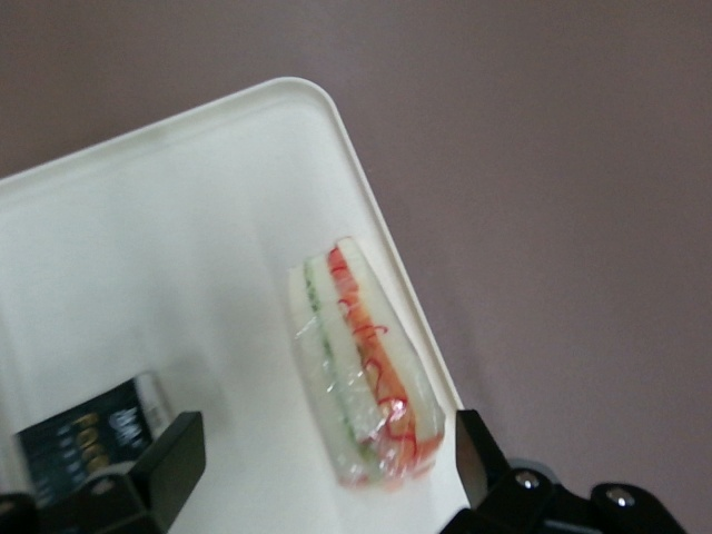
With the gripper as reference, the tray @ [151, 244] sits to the left.
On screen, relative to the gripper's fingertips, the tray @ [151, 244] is higher.
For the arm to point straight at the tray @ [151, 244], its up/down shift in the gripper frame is 52 millimetres up.
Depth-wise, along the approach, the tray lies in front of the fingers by 132 millimetres.
